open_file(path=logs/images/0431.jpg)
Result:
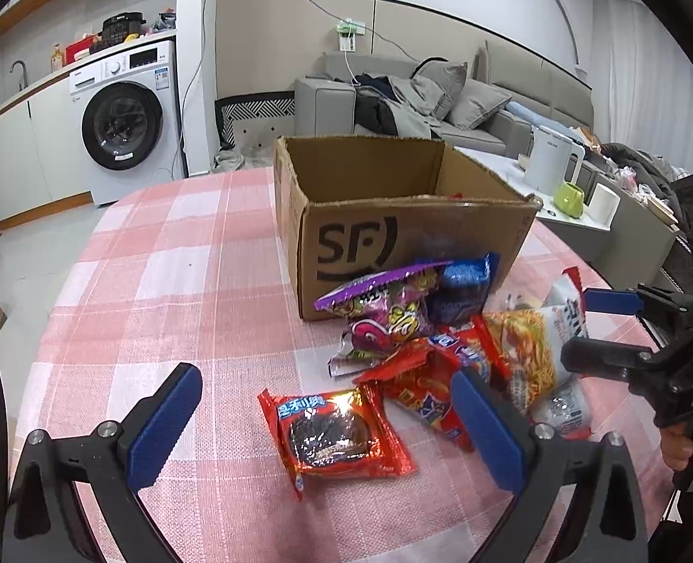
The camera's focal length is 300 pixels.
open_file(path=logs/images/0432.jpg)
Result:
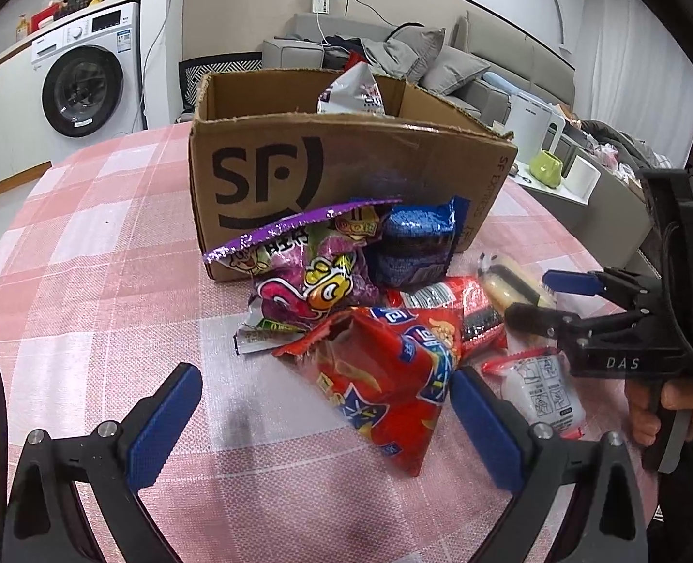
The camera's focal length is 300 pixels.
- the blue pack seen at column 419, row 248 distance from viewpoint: 0.219 m.
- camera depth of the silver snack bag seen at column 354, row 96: 0.243 m.
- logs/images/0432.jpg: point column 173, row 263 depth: 0.244 m.
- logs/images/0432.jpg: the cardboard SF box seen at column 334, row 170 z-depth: 0.192 m.
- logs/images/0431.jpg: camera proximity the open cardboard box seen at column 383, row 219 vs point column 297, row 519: Point column 297, row 519.
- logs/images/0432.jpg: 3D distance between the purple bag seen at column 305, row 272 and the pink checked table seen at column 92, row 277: 0.226 m.
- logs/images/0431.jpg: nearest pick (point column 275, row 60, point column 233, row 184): Point column 233, row 184.
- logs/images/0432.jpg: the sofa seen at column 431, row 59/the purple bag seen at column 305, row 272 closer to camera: The purple bag.
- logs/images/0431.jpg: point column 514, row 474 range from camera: 0.060 m.
